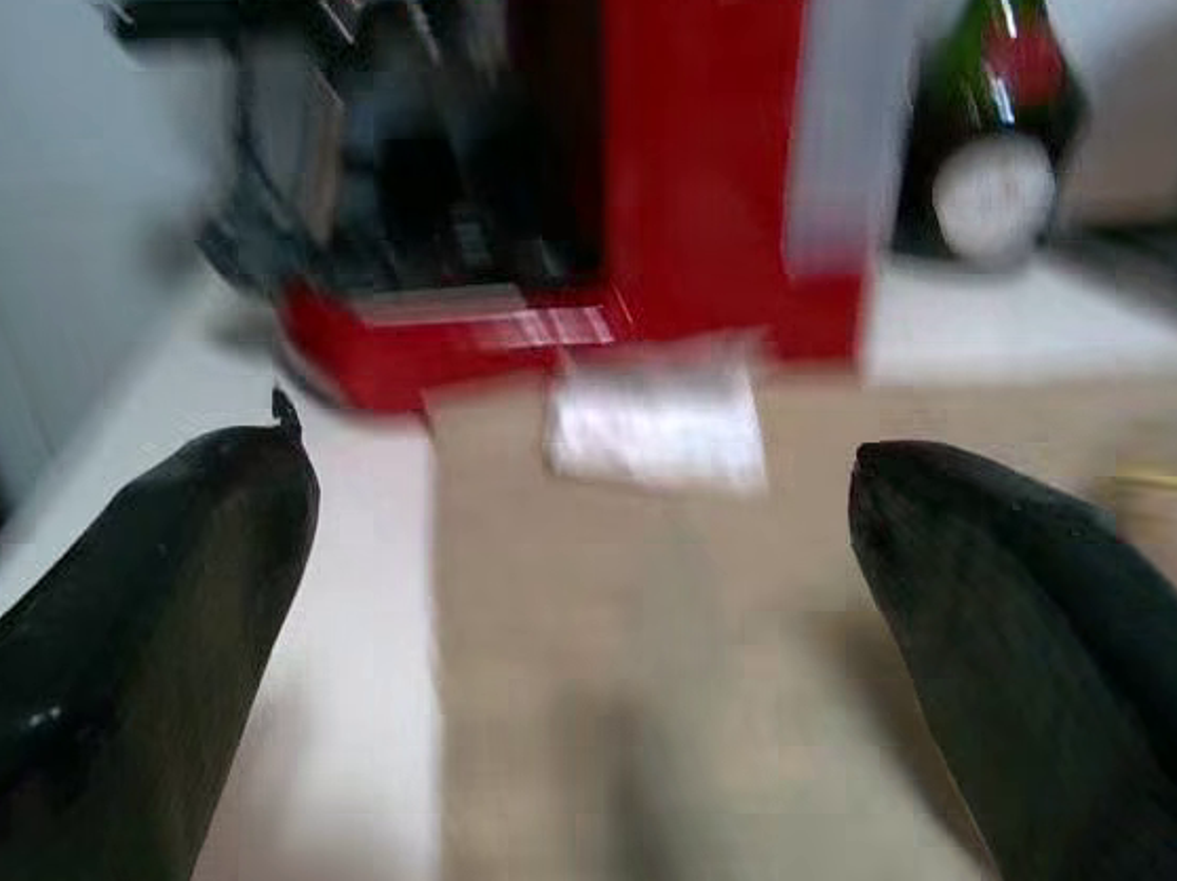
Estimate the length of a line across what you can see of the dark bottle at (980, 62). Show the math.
Physical size ≈ 7.0 cm
Opposite edges: (928, 53), (1073, 80)
Size in the image = √((1073 − 928)² + (80 − 53)²) = 147 px
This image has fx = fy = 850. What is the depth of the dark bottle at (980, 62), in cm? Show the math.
Distance = focal length × physical size / size in the image = 850 × 7.0 / 147 = 40.5 cm
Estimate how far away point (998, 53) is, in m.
0.417
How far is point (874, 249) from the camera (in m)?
0.334
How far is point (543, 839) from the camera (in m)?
0.167
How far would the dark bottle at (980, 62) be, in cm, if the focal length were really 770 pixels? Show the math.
Distance = focal length × physical size / size in the image = 770 × 7.0 / 147 = 36.7 cm
